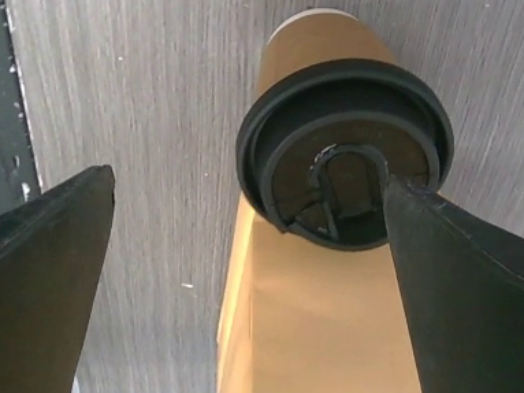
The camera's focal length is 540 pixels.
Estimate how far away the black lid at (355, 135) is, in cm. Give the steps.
Physical size ≈ 8.1 cm
Edges: (271, 222), (413, 76)
Size in the image = √((413 - 271)² + (222 - 76)²) = 204 px
Depth = focal length · physical size / size in the image = 540 · 8.1 / 204 = 21.4 cm
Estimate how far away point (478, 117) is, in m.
0.320
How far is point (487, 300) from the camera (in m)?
0.083
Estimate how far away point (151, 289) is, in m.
0.407
